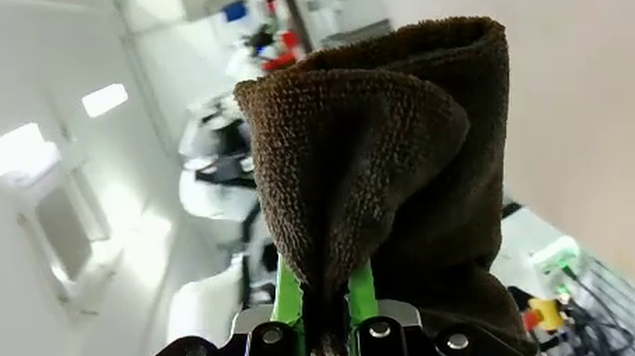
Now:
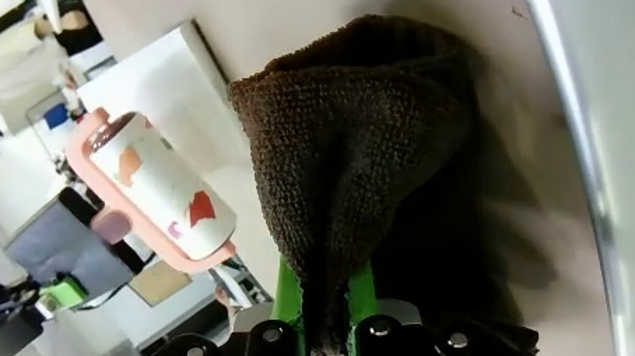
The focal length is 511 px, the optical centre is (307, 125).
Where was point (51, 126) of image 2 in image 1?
[227, 19]
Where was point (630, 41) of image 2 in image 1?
out of view
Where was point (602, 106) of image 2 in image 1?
out of view
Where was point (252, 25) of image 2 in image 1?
out of view
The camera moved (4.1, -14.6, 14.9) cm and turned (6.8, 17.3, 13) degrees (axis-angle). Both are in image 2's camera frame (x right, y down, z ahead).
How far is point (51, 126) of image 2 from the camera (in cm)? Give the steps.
In image 1: (227, 19)
Lens distortion: too large to triangulate
Depth ≈ 525.9 cm
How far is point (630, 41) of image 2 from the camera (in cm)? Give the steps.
In image 1: out of view, so can't triangulate
Depth ≈ 8.4 cm
